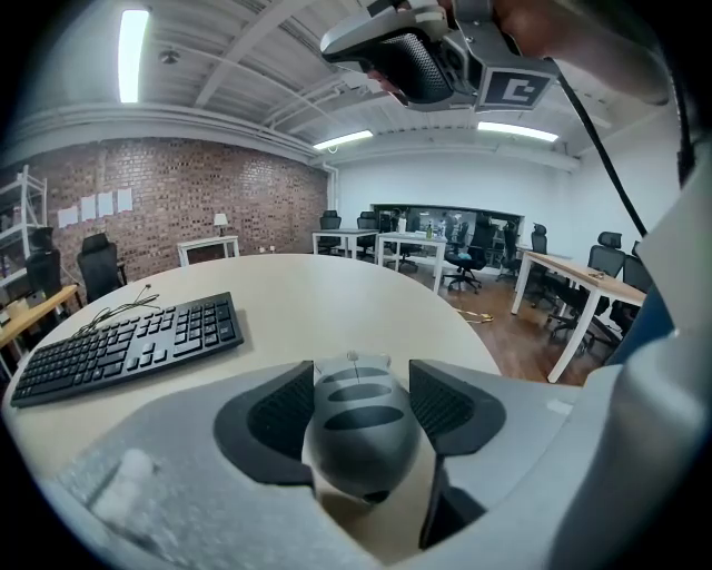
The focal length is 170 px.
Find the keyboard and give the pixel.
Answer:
(124, 344)

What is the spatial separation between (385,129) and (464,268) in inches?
128.18

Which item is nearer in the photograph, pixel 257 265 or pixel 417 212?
pixel 257 265

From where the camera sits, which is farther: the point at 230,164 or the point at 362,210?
the point at 362,210

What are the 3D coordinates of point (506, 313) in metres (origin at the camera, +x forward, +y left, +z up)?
(1.625, -1.769, -0.399)

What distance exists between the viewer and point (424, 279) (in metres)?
2.70

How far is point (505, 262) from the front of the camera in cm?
268.3

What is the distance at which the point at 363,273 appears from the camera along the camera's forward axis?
45.0 centimetres

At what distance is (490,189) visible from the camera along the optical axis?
2753 mm

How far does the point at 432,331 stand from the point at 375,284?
185 millimetres

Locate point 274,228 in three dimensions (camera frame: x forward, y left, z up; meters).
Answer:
(3.234, 1.802, 1.088)

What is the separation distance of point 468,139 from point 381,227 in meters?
2.80

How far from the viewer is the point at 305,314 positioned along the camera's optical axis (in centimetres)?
24.3

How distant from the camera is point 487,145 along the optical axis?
2.02m

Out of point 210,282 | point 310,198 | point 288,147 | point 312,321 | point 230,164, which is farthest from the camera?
point 310,198

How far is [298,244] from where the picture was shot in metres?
3.92

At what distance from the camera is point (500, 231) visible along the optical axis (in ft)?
9.47

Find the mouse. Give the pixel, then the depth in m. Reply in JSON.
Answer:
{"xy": [358, 422], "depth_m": 0.062}

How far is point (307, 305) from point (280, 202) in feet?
12.36
